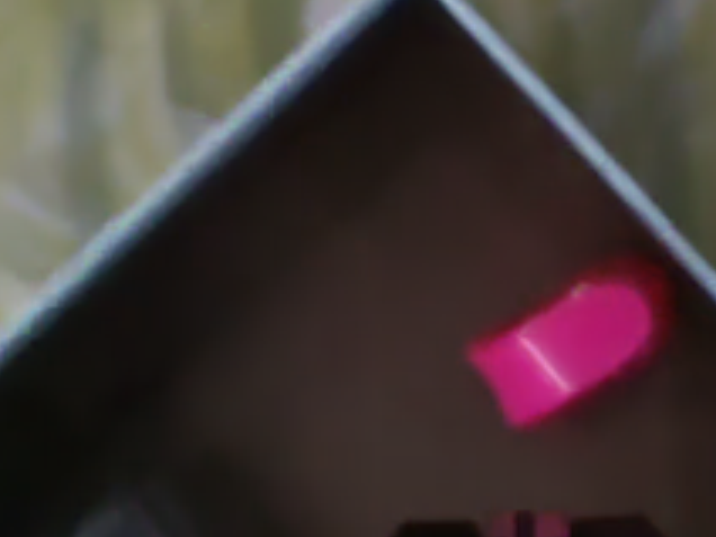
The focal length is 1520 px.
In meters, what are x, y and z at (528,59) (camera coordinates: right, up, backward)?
(0.035, 0.043, -0.312)

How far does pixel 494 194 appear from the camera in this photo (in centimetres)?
31.3

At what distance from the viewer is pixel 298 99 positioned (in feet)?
1.032

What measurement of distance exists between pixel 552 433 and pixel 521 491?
0.044 ft

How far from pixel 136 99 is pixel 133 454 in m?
0.072

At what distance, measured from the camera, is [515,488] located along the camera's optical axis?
0.318 meters

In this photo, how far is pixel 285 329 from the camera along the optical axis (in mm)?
319

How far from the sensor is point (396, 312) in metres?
0.317

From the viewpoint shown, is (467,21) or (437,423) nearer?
(467,21)

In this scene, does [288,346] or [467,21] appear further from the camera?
[288,346]

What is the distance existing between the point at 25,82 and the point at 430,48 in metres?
0.083

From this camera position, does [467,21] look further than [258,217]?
No

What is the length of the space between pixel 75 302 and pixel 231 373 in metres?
0.034

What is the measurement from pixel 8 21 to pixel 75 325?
0.063m

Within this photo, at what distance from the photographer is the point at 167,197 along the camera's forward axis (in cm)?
31.0

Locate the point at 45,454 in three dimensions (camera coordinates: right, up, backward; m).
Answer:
(-0.062, -0.037, -0.324)

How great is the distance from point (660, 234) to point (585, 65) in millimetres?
46

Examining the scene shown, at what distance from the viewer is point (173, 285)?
0.319 m

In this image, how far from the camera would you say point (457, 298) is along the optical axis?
0.315 meters

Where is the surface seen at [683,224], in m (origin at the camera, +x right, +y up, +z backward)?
(0.067, 0.009, -0.312)

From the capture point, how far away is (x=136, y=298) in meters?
0.320
